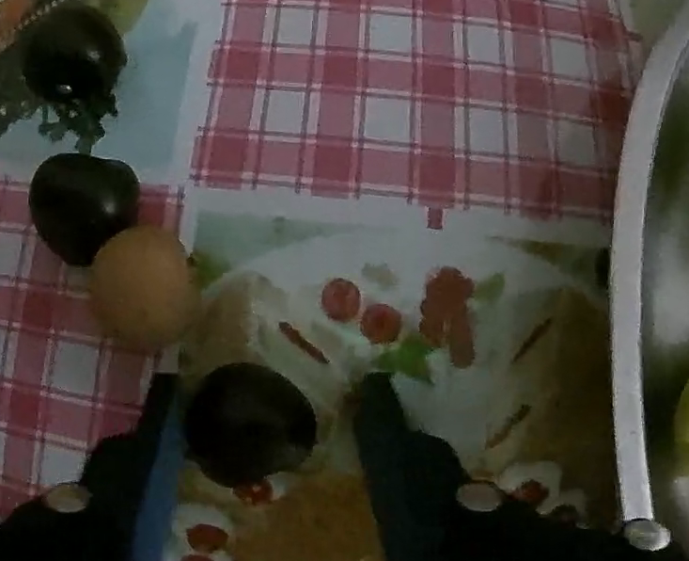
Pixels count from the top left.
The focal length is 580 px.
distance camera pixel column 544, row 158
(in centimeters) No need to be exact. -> ~14 centimeters
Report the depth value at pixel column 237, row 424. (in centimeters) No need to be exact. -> ~11 centimeters
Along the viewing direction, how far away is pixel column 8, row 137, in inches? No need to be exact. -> ~5 inches
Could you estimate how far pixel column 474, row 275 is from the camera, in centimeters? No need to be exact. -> ~14 centimeters
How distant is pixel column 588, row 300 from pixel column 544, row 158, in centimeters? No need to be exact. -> ~4 centimeters
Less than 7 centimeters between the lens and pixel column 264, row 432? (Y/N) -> N
